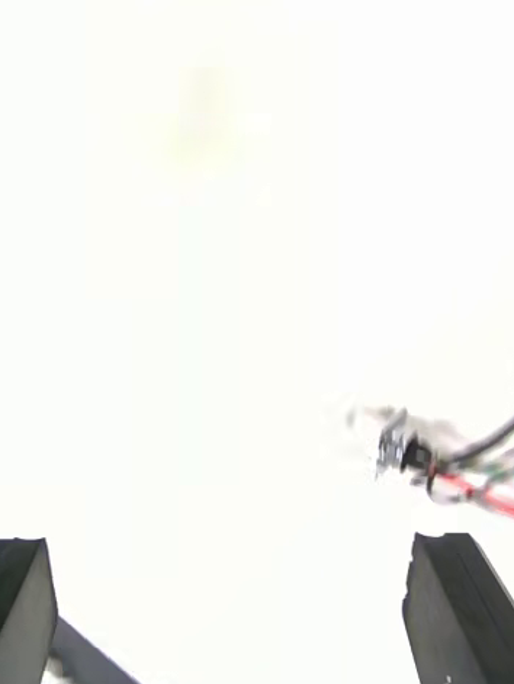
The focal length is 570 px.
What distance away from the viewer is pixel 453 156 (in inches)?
11.33

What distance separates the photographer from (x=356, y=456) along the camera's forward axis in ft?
1.082

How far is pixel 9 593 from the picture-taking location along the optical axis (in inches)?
3.90

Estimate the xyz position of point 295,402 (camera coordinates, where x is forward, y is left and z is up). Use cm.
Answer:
(33.6, -2.2, -3.5)

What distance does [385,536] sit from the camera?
332 millimetres

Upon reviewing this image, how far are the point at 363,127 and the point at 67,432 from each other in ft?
0.894

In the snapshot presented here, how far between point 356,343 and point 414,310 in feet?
0.119

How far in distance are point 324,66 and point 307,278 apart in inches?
4.59

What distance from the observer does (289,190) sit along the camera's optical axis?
31.7cm

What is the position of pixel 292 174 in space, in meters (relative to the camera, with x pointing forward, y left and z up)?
(0.315, -0.020, 0.094)

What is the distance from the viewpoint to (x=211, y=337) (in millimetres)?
346

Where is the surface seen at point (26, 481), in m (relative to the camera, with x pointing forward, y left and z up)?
(0.408, 0.164, -0.099)

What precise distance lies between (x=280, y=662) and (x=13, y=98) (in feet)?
1.299

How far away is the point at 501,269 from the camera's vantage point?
290mm

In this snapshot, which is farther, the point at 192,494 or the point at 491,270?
the point at 192,494

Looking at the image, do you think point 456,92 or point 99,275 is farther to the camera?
point 99,275

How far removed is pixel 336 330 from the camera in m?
0.322

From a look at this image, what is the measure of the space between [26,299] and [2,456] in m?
0.118

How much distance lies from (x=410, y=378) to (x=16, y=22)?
0.316 m

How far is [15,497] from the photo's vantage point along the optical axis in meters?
0.414

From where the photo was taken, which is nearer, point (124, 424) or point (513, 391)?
point (513, 391)
